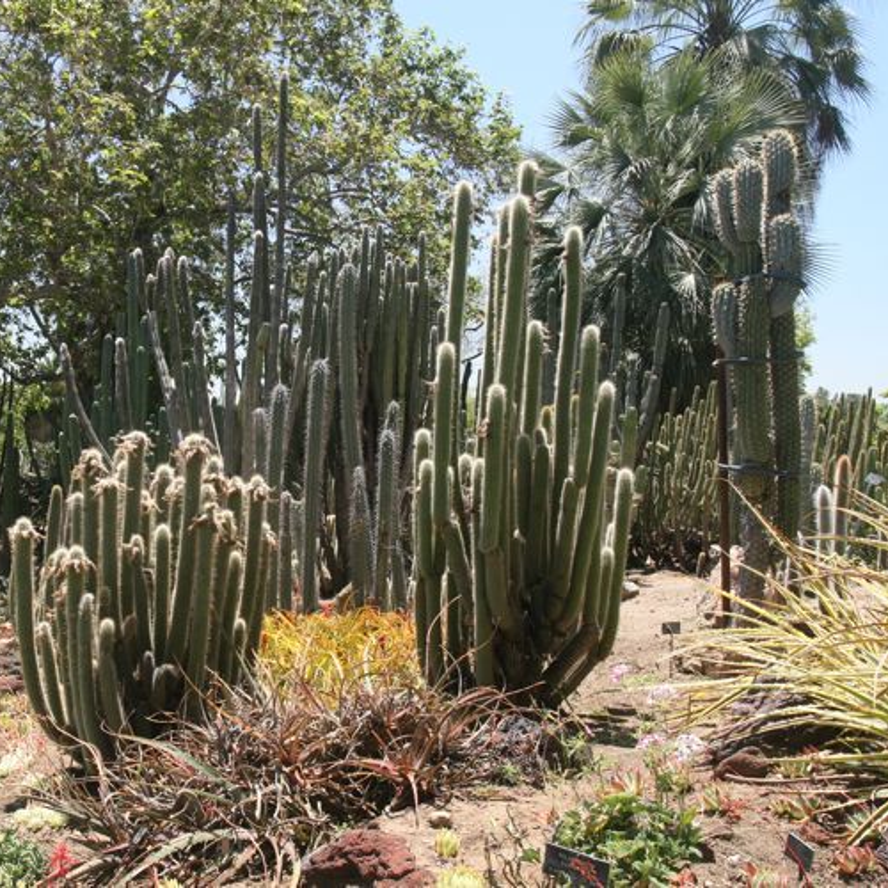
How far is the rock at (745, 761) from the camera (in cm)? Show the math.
Edges: (715, 767), (770, 766)
True size ≈ 17.9 cm
Size in the image = √((770 − 715)² + (767 − 766)²) = 55 px
Focal length ≈ 1250 px
Distance = focal length × true size / size in the image = 1250 × 17.9 / 55 = 406.8 cm
